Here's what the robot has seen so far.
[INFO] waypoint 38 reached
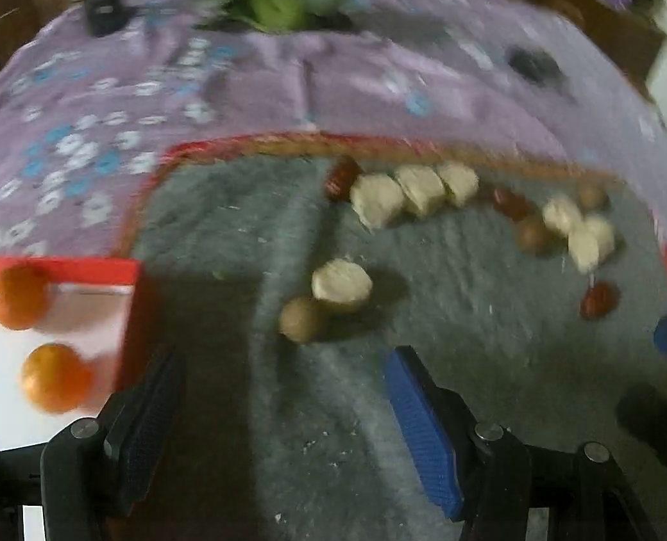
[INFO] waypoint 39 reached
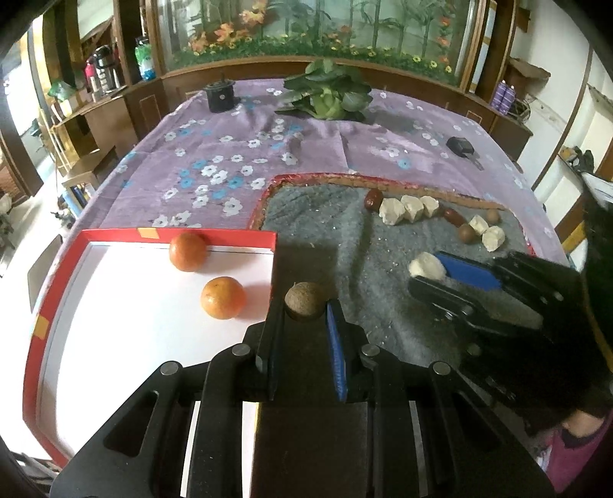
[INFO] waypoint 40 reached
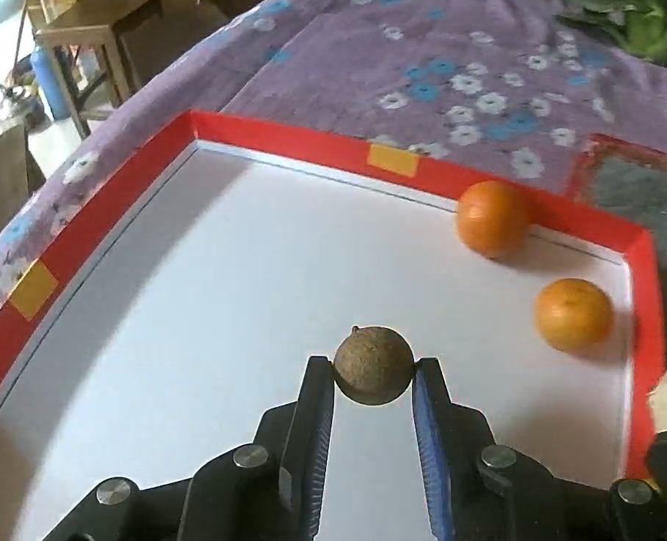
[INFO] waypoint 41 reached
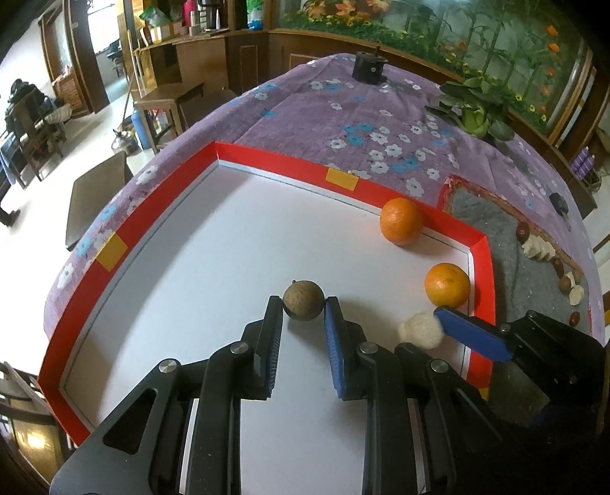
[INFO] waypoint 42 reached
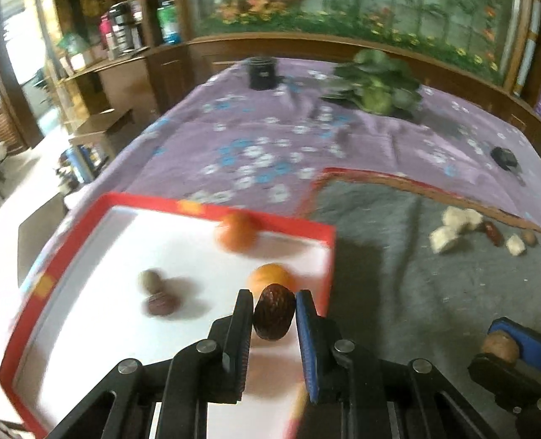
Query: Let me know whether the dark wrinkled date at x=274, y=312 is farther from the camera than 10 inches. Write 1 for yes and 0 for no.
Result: 0
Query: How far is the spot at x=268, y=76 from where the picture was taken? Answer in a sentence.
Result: Along the camera's viewing axis, the spot at x=268, y=76 is 18.3 inches out.
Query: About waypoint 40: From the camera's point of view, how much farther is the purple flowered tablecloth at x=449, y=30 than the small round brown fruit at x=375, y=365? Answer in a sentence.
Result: Measured from the camera, the purple flowered tablecloth at x=449, y=30 sits behind the small round brown fruit at x=375, y=365 by 9.6 inches.
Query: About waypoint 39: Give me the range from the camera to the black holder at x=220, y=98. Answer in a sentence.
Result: Measured from the camera, the black holder at x=220, y=98 is 15.7 inches away.
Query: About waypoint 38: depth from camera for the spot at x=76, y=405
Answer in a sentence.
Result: Seen from the camera, the spot at x=76, y=405 lies at a depth of 5.4 inches.
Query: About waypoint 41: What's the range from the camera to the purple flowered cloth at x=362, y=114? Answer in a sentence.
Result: Relative to the camera, the purple flowered cloth at x=362, y=114 sits at a depth of 11.5 inches.
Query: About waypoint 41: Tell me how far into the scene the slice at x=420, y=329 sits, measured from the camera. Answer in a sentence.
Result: The slice at x=420, y=329 appears at a camera distance of 4.6 inches.
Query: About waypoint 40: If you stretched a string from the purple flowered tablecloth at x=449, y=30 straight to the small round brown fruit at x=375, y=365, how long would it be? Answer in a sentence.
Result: The direct distance between the purple flowered tablecloth at x=449, y=30 and the small round brown fruit at x=375, y=365 works out to 13.9 inches.
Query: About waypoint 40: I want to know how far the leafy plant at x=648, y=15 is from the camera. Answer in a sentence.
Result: Looking through the camera, the leafy plant at x=648, y=15 is about 12.2 inches away.
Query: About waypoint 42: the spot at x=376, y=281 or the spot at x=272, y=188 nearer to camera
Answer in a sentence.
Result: When the spot at x=376, y=281 and the spot at x=272, y=188 are compared by distance to the camera, the closer is the spot at x=376, y=281.
